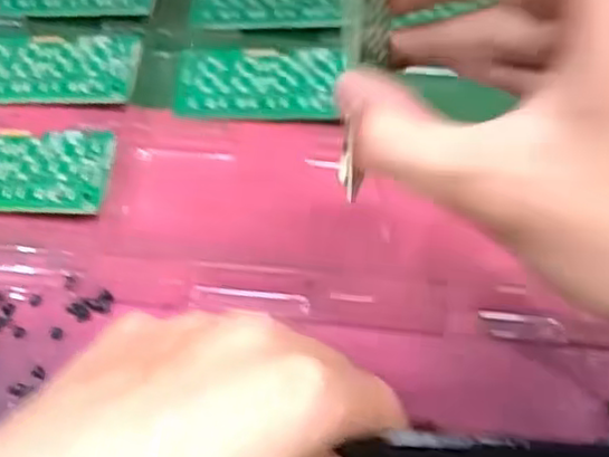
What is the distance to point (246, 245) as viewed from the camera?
344mm

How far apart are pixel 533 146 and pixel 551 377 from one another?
15.9 cm

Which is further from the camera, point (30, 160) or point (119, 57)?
point (119, 57)

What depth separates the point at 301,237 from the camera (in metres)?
0.347

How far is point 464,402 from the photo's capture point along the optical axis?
0.312 metres

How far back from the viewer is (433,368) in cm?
31.7

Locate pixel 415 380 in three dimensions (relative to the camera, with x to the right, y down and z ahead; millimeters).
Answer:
(42, 59, 312)

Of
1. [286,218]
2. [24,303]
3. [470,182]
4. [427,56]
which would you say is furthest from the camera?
[286,218]

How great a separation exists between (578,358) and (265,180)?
0.489ft

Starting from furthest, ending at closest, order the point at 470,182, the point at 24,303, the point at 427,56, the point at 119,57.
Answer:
the point at 119,57 > the point at 24,303 > the point at 427,56 > the point at 470,182

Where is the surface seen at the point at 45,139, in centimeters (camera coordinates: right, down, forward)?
(-12.5, -4.3, 35.7)

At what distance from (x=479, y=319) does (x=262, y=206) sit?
10.4cm

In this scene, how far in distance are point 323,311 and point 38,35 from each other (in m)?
0.222

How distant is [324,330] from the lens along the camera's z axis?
1.042 ft

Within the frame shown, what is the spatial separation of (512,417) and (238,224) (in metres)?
0.136

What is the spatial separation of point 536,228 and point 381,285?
0.149 meters

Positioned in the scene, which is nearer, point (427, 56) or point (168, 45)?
point (427, 56)

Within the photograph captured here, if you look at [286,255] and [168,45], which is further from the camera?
[168,45]

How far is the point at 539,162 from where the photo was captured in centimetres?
18.9

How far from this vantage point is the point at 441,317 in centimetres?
32.9

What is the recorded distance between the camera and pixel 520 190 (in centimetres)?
19.1

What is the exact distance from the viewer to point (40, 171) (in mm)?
346

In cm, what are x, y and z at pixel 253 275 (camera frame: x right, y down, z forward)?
(-2.3, 2.0, 33.4)
